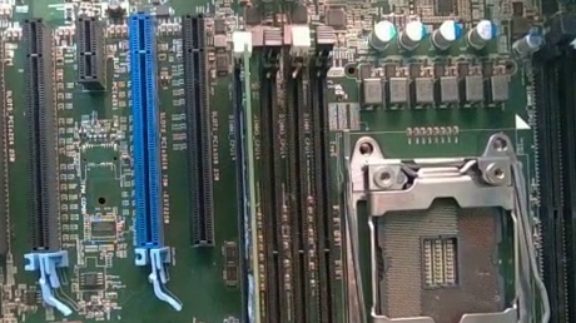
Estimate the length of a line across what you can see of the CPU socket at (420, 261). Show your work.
Physical span ~ 7.7 cm
Endpoints: (346, 266), (535, 255)
Apparent span = sqrt((535 - 346)**2 + (266 - 255)**2) = 189 px
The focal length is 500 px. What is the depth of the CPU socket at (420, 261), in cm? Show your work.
Distance = focal length * physical span / apparent span = 500 * 7.7 / 189 = 20.4 cm
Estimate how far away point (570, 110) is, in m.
0.201
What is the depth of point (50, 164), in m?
0.191
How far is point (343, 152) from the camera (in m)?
0.199
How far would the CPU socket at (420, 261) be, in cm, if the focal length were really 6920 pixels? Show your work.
Distance = focal length * physical span / apparent span = 6920 * 7.7 / 189 = 281.9 cm
